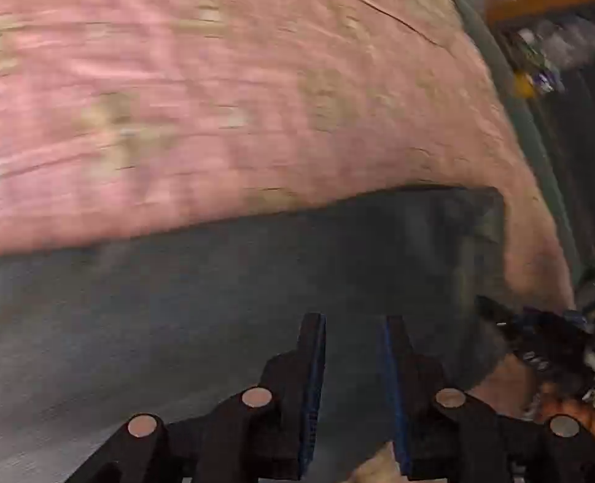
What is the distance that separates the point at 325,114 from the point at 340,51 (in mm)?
77

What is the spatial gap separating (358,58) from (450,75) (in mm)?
159

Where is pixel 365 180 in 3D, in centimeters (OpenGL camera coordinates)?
(5.3, 4.8, -29.0)

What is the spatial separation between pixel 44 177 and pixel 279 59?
7.52 inches

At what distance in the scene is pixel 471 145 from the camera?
0.392 metres

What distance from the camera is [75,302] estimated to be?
0.506 ft

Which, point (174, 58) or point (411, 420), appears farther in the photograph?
point (174, 58)

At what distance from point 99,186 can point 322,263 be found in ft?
0.454

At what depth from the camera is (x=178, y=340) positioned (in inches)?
6.83

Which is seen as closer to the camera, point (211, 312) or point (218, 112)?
point (211, 312)

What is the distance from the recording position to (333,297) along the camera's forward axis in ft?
0.742

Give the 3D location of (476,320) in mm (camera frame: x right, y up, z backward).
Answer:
(154, -70, -298)

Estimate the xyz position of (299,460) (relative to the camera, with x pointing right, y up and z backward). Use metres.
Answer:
(-0.001, -0.045, -0.068)

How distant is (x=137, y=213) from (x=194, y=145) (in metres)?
0.056

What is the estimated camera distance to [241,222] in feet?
0.679

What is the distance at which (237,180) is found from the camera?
233mm

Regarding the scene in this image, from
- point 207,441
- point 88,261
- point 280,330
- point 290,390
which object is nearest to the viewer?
point 207,441

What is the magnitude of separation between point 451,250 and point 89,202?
270 millimetres

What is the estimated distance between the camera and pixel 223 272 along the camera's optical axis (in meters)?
0.195

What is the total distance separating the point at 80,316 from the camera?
0.503ft

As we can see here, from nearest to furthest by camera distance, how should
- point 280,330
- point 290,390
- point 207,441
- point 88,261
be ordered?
1. point 207,441
2. point 290,390
3. point 88,261
4. point 280,330

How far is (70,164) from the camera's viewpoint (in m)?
0.179

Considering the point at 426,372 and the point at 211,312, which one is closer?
the point at 426,372
